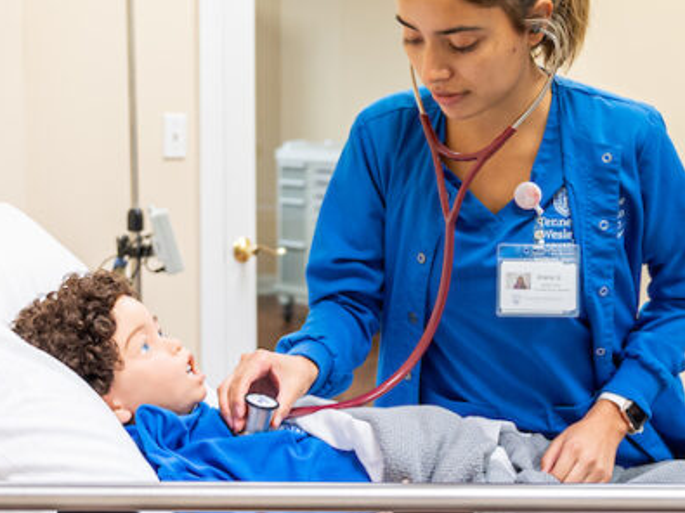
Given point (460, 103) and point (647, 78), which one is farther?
point (647, 78)

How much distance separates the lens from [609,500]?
2.48ft

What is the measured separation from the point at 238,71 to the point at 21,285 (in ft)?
5.07

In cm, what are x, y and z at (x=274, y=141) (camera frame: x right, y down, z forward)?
(-17, -30, 285)

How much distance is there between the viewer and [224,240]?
9.18 ft

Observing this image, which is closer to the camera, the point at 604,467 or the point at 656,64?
the point at 604,467

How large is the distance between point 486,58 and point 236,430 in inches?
20.8

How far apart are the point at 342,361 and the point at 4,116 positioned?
1404 millimetres

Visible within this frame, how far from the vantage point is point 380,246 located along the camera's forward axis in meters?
1.53

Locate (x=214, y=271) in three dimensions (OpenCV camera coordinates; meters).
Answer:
(-0.32, 0.03, 2.80)

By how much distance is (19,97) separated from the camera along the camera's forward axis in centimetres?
262

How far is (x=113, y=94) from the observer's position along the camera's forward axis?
8.79ft

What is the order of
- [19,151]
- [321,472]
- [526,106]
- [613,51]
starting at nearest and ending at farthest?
[321,472]
[526,106]
[19,151]
[613,51]

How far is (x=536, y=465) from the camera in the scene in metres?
1.25

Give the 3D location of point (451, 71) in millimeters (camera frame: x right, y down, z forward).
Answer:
(134, -225, 1325)

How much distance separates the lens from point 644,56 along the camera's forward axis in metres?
3.22

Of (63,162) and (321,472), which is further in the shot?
(63,162)

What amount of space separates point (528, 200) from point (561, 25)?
23cm

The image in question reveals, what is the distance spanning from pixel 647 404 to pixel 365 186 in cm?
47

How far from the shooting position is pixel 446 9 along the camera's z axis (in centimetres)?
129

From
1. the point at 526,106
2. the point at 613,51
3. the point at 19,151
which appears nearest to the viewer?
the point at 526,106

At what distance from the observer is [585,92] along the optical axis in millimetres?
1450

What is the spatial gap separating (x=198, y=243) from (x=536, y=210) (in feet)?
4.96
